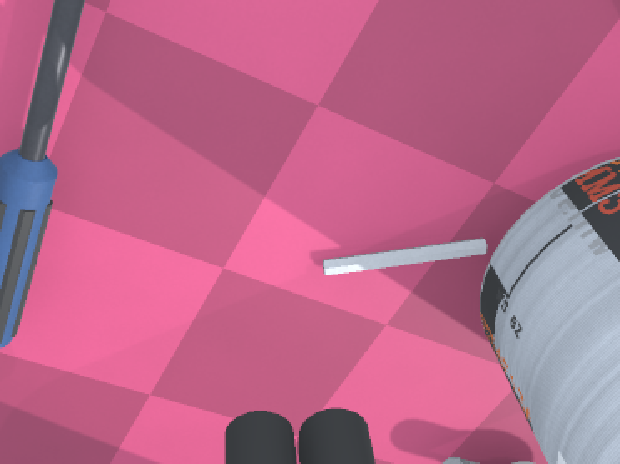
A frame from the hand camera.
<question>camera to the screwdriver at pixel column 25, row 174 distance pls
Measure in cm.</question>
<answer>It's about 14.7 centimeters away.</answer>
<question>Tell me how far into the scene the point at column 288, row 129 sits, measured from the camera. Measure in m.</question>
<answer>It's roughly 0.162 meters from the lens.</answer>
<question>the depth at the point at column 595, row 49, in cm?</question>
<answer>16.2 centimeters.</answer>
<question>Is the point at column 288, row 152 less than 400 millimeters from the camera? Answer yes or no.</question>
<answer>yes</answer>
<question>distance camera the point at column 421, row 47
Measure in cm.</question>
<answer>Approximately 15.6 centimeters.</answer>
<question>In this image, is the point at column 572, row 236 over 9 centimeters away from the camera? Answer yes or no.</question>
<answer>yes</answer>
